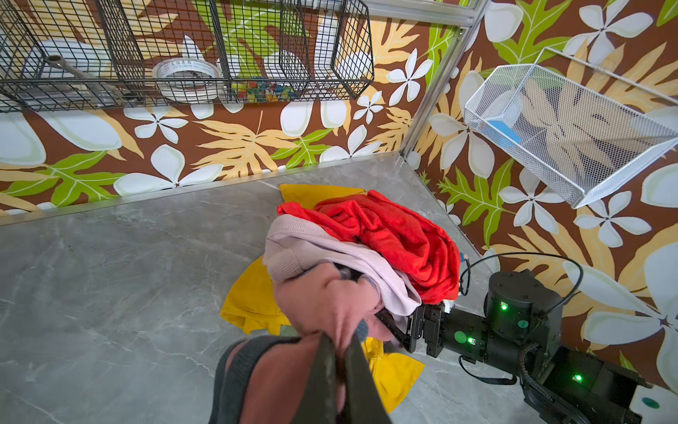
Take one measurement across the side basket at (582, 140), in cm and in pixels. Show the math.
Actual size: about 18.1 cm
Opposite edges: (532, 172), (596, 92)
Size in pixels = sqrt((596 - 532)^2 + (172 - 92)^2) = 102 px
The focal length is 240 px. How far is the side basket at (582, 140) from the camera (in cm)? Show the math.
Distance from the camera = focal length * actual size / size in pixels = 240 * 18.1 / 102 = 42.6 cm
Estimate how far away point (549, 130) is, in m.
0.499
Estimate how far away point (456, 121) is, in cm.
69.9
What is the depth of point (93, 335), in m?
0.387
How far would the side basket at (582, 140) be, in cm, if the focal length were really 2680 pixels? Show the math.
Distance from the camera = focal length * actual size / size in pixels = 2680 * 18.1 / 102 = 475.6 cm
